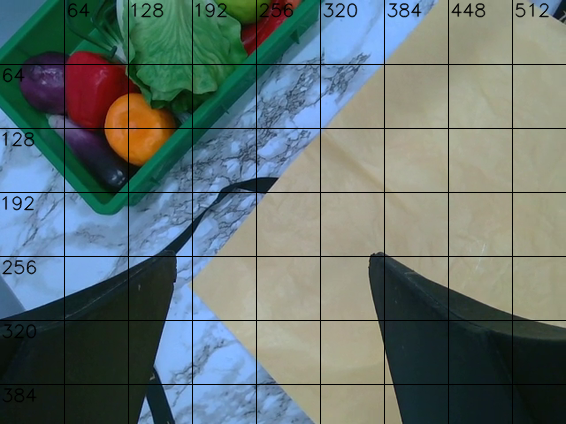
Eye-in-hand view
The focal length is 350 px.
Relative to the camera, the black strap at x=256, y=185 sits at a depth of 43.1 centimetres.
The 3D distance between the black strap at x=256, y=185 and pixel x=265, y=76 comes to 14.1 centimetres.
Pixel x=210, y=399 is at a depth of 41.5 centimetres.
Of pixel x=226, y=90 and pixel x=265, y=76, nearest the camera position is pixel x=226, y=90.
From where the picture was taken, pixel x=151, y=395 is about 42.2 centimetres away.
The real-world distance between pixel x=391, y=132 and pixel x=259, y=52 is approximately 17.9 centimetres.
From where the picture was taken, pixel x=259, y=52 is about 38.0 centimetres away.
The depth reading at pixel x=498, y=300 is 38.6 centimetres.
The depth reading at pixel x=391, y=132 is 41.6 centimetres.
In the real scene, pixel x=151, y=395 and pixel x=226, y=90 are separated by 37.5 centimetres, point to point.
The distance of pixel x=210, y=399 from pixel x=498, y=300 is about 35.5 centimetres.
